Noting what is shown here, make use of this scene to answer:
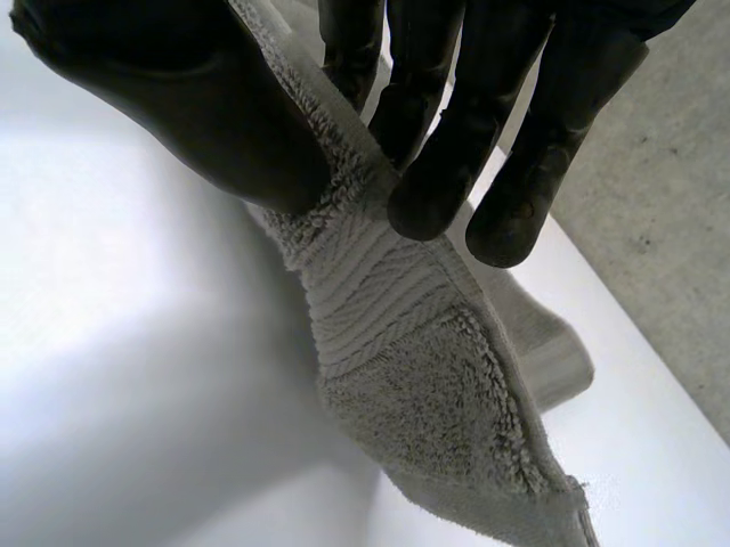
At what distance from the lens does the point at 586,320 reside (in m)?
0.537

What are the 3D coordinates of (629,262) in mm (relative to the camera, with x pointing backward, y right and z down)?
(-612, 368, -10)

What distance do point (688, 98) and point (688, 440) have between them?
409 millimetres

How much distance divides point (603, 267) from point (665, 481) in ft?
0.975

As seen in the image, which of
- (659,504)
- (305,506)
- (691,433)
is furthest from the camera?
(691,433)

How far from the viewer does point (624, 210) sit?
0.610 m

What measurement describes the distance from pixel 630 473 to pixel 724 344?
270 mm

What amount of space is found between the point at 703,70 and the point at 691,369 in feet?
1.224

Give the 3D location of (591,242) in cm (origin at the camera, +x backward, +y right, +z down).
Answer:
(-64.3, 33.1, -4.0)

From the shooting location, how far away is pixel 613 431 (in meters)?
0.429

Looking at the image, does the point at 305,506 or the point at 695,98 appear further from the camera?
the point at 695,98

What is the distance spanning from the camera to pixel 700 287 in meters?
0.561

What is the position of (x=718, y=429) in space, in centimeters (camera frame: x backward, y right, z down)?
(-56.4, 45.2, 20.2)

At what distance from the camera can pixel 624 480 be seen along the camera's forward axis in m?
0.393

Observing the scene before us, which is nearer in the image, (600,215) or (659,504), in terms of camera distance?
(659,504)

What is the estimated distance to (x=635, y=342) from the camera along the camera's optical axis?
58.0 cm

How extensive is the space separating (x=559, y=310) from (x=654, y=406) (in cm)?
15.4

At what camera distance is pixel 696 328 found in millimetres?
569

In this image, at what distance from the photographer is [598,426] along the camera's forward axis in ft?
1.371

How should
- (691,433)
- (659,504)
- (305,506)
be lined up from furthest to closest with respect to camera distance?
(691,433)
(659,504)
(305,506)

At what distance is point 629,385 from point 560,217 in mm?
268

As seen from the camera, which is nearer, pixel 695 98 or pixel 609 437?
pixel 609 437

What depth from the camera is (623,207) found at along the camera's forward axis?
2.003 feet
